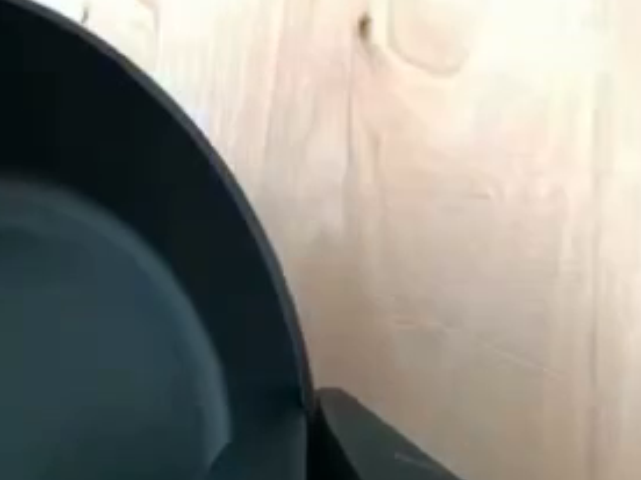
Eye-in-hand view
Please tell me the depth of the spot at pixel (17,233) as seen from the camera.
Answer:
14.3 cm.
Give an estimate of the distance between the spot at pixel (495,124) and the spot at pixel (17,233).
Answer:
9.8 cm.
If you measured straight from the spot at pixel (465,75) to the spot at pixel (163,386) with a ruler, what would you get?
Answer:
8.8 cm.
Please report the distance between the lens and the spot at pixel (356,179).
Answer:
16.3 cm.
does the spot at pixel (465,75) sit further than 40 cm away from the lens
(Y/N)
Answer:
N.
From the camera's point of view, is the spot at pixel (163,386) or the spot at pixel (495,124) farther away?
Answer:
The spot at pixel (495,124).
